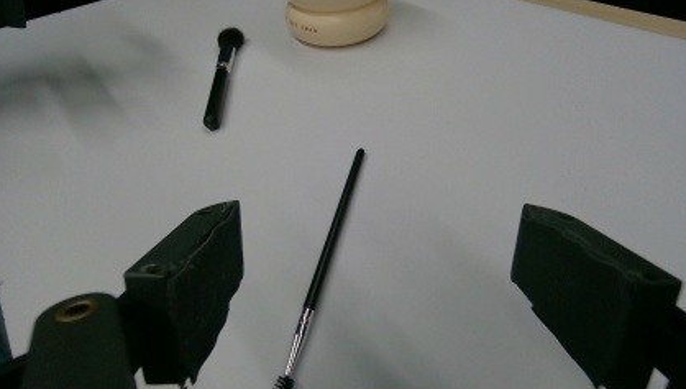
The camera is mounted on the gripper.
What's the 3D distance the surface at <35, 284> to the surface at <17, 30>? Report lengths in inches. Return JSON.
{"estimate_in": 17.6}

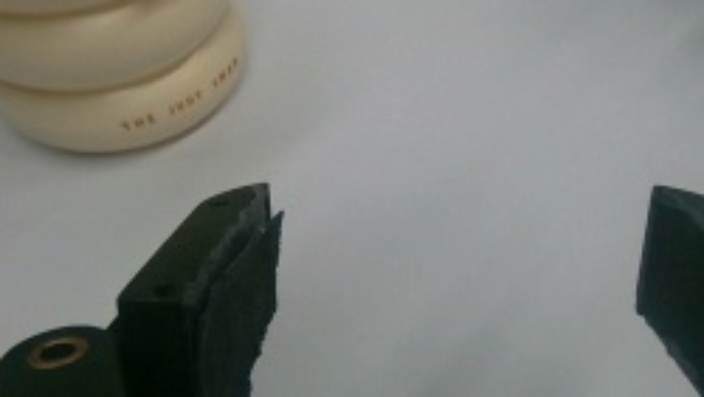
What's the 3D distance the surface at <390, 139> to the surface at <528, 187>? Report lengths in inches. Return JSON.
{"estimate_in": 2.3}

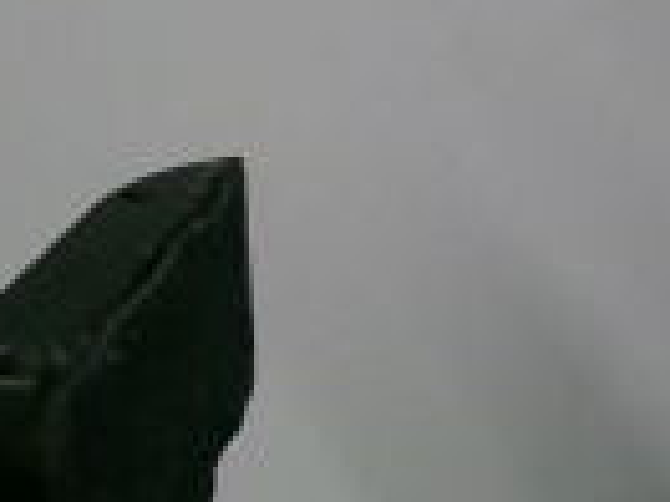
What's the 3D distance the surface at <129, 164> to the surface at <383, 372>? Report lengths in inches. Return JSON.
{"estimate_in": 2.7}

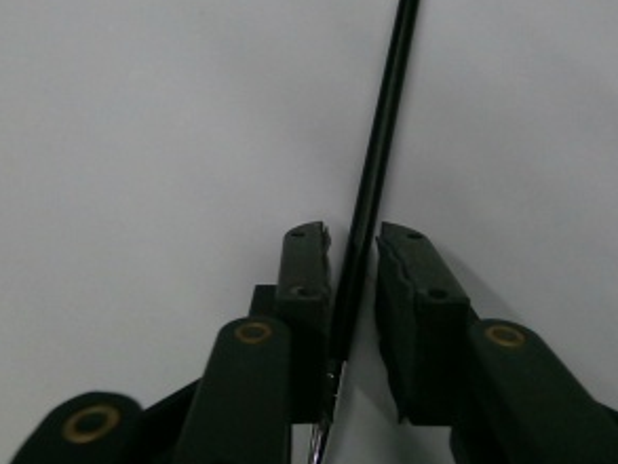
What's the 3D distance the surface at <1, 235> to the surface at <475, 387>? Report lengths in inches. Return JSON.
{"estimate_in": 4.8}

